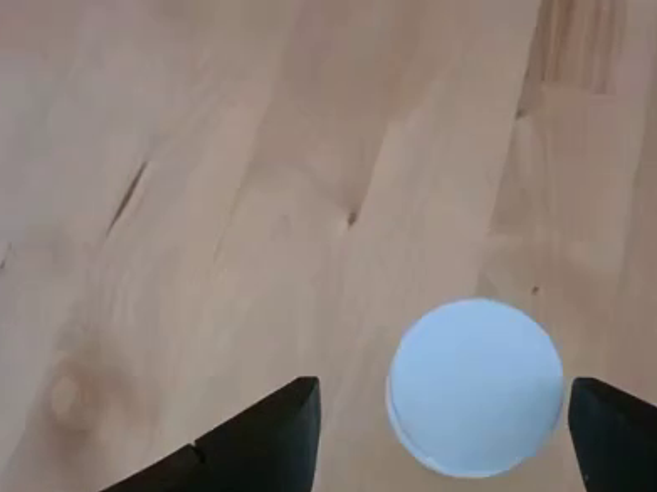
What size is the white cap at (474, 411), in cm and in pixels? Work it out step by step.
Physical size ~ 3.8 cm
Edge pixels: (474, 299), (474, 476)
Apparent size = 476 - 299 = 177 px
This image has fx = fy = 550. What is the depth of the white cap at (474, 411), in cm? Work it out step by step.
Distance = focal length * physical size / apparent size = 550 * 3.8 / 177 = 11.8 cm
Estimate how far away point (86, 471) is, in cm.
18.8
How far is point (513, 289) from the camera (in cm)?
19.9
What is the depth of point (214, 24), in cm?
23.5
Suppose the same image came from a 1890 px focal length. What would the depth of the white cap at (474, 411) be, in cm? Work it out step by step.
Distance = focal length * physical size / apparent size = 1890 * 3.8 / 177 = 40.6 cm
